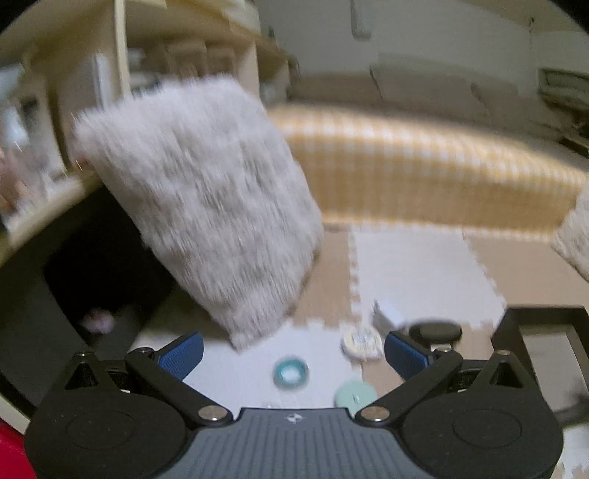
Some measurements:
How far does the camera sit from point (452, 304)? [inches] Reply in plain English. It's about 16.0 inches away.
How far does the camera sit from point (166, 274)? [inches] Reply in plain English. It's about 18.0 inches away.
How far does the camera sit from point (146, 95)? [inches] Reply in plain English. It's about 9.9 inches away.
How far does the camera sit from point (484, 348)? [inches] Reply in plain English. It's about 12.8 inches away.
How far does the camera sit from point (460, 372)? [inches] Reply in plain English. It's about 3.1 inches away.
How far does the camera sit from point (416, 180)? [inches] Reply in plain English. It's about 20.0 inches away.
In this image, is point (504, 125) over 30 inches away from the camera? Yes
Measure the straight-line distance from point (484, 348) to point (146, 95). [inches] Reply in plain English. Close to 22.6 inches.
